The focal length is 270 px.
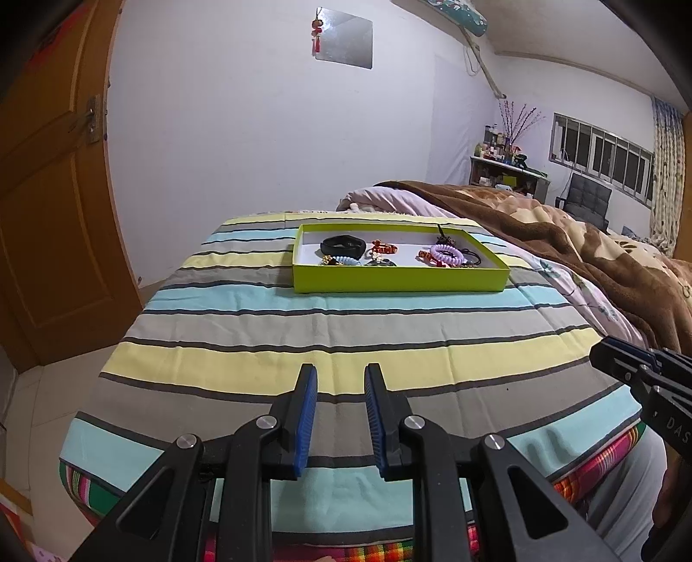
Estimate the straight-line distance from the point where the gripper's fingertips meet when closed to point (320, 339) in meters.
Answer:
0.109

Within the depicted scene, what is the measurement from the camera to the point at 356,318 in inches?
10.40

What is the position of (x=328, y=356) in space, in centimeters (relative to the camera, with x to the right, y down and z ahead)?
(-1.3, 4.5, 22.0)

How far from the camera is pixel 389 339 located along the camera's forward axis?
0.240 meters

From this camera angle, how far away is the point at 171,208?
104.0 cm

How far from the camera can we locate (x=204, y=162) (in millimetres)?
1024

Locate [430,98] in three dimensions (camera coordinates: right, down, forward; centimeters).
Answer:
(66.1, -153.7, 149.2)

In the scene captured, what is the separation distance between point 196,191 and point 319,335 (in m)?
1.229

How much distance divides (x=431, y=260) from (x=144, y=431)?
1.289ft

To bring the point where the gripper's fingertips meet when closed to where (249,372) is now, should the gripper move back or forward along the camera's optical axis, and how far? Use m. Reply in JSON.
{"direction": "forward", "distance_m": 0.069}

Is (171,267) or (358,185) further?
(358,185)

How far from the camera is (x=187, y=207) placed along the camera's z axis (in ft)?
3.570

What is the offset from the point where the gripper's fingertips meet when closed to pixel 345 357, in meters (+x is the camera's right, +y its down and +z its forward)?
(0.002, 0.011, 0.090)

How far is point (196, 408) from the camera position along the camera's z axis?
0.164m

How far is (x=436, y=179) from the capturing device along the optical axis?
1954mm

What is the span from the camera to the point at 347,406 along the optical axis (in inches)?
7.04

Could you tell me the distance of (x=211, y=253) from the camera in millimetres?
380

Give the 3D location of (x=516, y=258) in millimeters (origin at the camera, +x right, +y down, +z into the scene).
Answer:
(317, -80, 408)

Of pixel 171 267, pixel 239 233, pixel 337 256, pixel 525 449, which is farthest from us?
pixel 171 267

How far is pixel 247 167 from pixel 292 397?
137.0 cm

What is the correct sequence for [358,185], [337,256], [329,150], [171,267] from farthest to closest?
[358,185] > [329,150] > [171,267] > [337,256]

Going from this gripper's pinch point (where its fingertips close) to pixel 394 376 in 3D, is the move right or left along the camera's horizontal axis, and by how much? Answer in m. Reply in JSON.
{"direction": "right", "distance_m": 0.041}

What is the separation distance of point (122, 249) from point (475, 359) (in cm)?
107.8

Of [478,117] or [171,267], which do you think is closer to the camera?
[171,267]

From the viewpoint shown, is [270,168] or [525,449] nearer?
[525,449]

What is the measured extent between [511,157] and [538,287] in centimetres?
254.9

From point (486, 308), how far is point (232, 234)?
43.3cm
